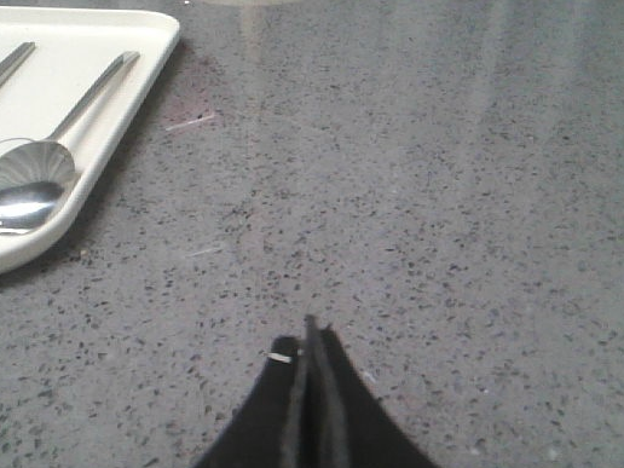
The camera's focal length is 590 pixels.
The tray located at [62, 217] nearer to the lens than the spot at [445, 405]? Yes or no?
Answer: No
Could you estimate how far the spoon located at [36, 177] is from the camera?
Answer: 9.3 inches
If I'm looking through this camera, how far away is the spot at [215, 198]?
Answer: 9.7 inches
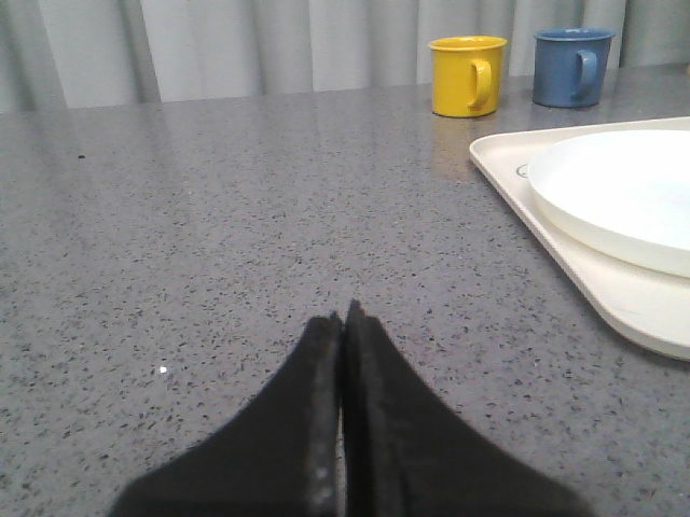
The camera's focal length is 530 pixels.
The spot at [370, 386] nearer to the lens than the spot at [177, 387]? Yes or no?
Answer: Yes
Could you estimate how far the tray located at [603, 297] is from the camera?
Answer: 9.1 inches
If I'm looking through this camera, how far away is the spot at [481, 252]?
Answer: 11.6 inches
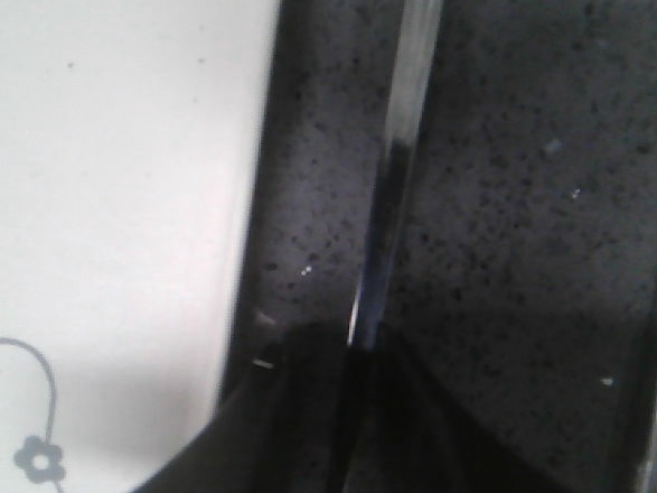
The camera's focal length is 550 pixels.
The tray located at [109, 202] nearer to the lens than the spot at [272, 471]? Yes or no?
Answer: No
Could you estimate how far the spot at [17, 454] is from the camera?
Answer: 5.1 inches
If I'm looking through this camera, how far away is the spot at [400, 38]?
Answer: 4.8 inches
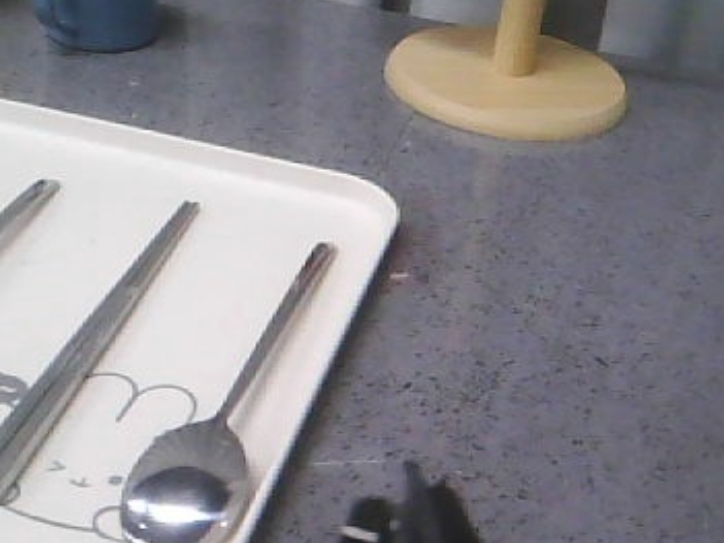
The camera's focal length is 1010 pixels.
The tray located at [318, 366] nearer to the lens than the spot at [34, 73]? Yes or no?
Answer: Yes
Could you estimate how far the spot at [271, 316] is from the camera?
Answer: 16.1 inches
If I'm looking through this camera, how far away is the spot at [673, 62]?
Answer: 27.4 inches
